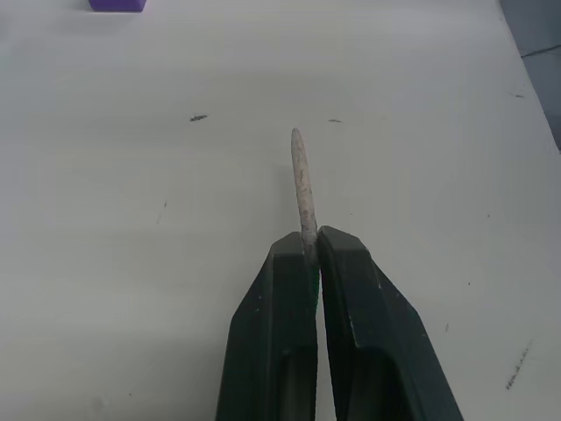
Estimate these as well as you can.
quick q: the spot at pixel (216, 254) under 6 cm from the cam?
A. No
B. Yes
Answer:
A.
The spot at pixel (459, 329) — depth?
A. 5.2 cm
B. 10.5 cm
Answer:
B.
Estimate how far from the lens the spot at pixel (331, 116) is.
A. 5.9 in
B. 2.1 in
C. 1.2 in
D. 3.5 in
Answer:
A.
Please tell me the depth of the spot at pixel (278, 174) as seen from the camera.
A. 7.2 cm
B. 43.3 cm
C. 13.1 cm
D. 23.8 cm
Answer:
C.
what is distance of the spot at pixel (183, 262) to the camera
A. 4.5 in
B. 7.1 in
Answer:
A.
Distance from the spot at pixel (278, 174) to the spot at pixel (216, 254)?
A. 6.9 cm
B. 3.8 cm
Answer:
B.
